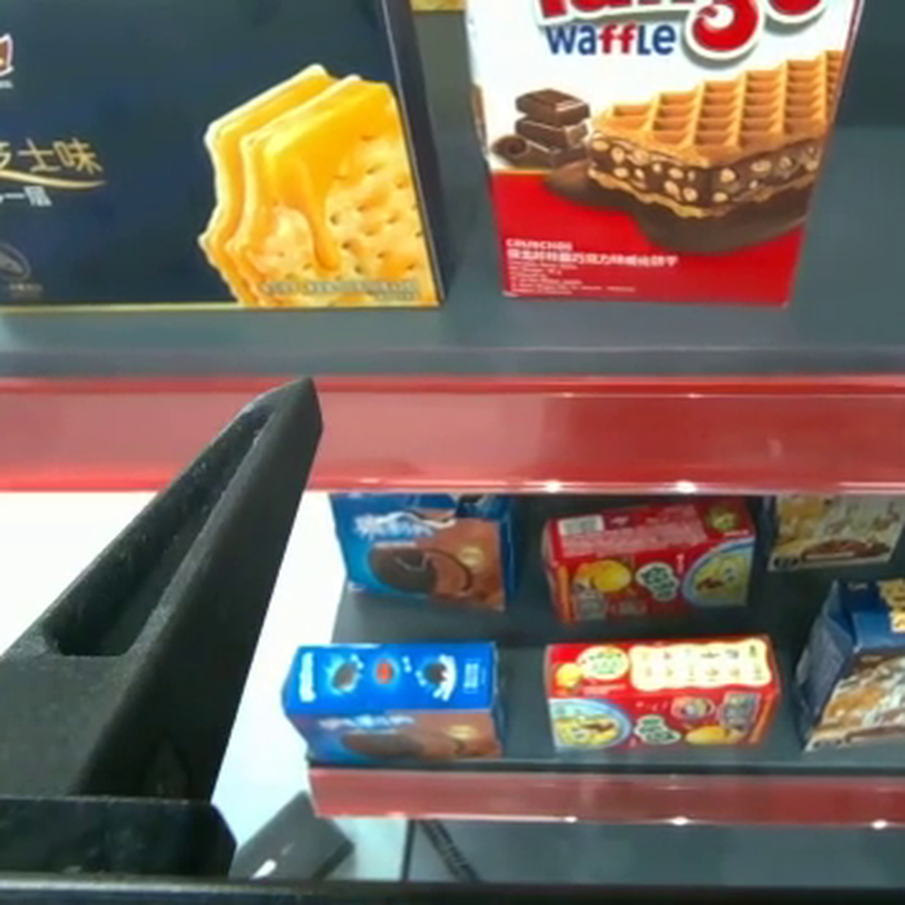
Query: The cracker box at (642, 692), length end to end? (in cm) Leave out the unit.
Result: 13
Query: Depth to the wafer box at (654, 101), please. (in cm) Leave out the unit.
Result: 20
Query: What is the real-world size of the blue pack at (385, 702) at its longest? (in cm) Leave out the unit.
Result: 13
